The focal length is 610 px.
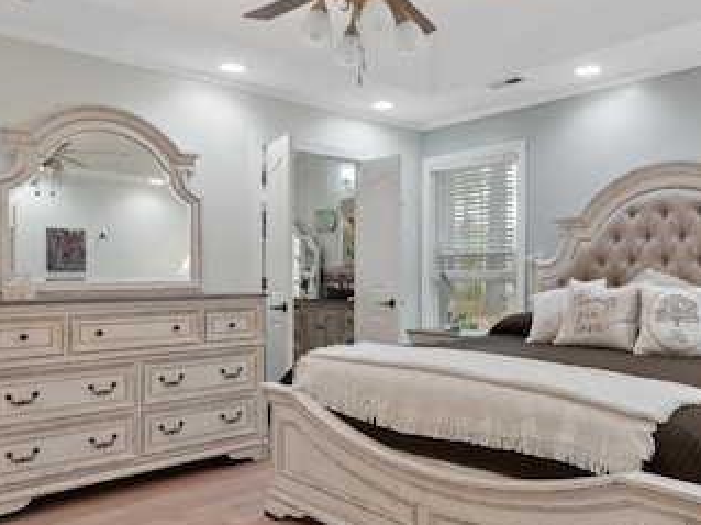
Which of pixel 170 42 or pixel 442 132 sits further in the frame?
pixel 442 132

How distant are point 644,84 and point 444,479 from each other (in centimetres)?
304

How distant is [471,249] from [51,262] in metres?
2.95

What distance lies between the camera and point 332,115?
15.9 ft

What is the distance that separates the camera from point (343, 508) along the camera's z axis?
2510mm

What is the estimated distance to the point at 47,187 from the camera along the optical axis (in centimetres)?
360

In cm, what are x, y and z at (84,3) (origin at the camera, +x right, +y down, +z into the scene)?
(-127, -126, 314)

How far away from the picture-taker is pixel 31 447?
10.2 ft

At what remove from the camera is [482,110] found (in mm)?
4800

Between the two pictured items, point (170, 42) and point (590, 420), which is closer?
point (590, 420)

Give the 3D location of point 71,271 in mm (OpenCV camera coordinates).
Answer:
(-1549, 53, 3646)

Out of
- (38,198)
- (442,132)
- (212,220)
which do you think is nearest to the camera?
(38,198)

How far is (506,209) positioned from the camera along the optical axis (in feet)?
15.3

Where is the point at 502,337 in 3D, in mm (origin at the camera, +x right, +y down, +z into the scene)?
(940, 457, 3632)

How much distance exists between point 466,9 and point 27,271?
2.89 metres

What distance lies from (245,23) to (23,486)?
260 centimetres

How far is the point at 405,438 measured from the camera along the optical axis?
223 cm

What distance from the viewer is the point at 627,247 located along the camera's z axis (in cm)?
361

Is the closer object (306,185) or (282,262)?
(282,262)

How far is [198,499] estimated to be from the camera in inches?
126

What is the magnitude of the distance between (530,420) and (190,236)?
283 cm

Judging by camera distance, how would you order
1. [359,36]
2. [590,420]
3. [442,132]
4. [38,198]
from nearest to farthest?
[590,420] < [359,36] < [38,198] < [442,132]

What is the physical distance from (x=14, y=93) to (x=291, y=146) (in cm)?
151
